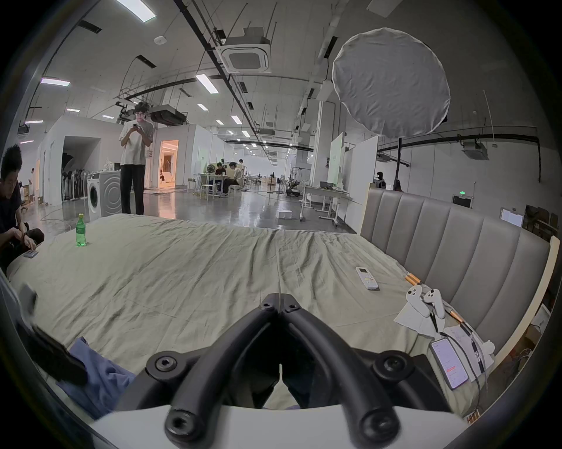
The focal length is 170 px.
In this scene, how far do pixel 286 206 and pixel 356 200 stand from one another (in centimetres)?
239.0

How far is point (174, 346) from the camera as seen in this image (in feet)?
0.73

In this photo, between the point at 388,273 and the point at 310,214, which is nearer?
the point at 388,273

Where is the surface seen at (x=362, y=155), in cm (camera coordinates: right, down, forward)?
(156.5, -132.9, 277.5)

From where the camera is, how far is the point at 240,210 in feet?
12.94

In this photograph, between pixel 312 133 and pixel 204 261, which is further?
pixel 312 133

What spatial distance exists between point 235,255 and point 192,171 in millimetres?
7075

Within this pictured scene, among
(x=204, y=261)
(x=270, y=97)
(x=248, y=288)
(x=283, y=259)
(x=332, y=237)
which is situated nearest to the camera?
(x=248, y=288)

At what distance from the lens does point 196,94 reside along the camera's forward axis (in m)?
5.01

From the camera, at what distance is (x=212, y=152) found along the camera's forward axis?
269.96 inches

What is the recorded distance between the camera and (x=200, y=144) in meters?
6.33

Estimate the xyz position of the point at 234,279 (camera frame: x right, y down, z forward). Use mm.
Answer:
(-146, 171, 492)

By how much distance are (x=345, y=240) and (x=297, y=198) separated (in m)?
5.92

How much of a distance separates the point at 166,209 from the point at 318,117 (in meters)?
5.96

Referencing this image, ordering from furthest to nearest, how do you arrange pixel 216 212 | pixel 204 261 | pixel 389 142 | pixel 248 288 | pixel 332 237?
pixel 389 142
pixel 216 212
pixel 332 237
pixel 204 261
pixel 248 288

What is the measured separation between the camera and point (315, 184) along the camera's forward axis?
575.4 centimetres

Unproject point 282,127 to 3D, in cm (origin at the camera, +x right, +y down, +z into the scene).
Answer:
(5.6, -469.3, 717.5)

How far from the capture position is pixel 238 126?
689.7 centimetres

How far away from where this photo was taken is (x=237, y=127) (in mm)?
6908

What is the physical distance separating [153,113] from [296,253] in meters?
7.72

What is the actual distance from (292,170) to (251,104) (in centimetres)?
380.1

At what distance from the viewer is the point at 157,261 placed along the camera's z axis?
0.49 metres

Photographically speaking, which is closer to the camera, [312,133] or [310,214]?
[310,214]
